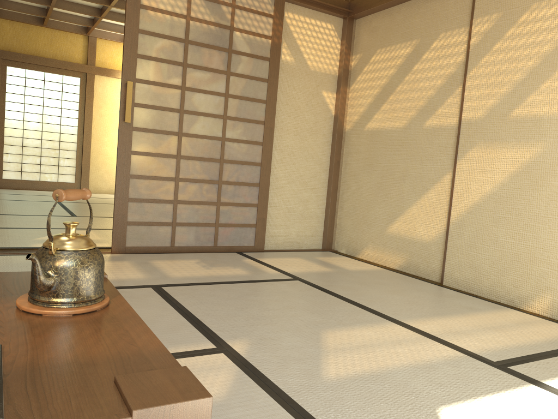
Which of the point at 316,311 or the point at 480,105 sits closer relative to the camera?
the point at 316,311

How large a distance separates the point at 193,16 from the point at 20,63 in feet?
20.0

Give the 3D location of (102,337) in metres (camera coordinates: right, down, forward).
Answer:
(-0.38, 0.27, 1.03)

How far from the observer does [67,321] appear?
111cm

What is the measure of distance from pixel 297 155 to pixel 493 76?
1.84 meters

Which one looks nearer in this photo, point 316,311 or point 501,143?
point 316,311

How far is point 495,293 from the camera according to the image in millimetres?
3219

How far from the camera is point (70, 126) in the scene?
8951mm

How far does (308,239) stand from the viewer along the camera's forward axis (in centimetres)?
470

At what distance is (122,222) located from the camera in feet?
12.1

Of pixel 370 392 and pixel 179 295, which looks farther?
pixel 179 295

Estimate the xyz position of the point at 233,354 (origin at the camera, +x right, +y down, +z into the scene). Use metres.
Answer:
(-0.18, 0.56, 1.88)

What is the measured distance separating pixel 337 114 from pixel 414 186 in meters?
1.16

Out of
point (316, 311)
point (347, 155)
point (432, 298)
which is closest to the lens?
point (316, 311)

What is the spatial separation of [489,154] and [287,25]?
213 cm

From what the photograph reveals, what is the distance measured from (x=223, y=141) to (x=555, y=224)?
2.49 metres

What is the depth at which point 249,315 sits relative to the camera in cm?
241

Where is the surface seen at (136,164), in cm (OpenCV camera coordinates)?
(-109, -34, 370)

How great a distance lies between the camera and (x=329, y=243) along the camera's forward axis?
4.75 meters

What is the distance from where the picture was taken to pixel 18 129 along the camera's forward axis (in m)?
8.52

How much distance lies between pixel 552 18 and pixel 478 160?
0.96 metres

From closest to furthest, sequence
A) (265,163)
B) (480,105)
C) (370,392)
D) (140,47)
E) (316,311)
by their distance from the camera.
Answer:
(370,392), (316,311), (480,105), (140,47), (265,163)

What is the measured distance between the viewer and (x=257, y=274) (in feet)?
11.0
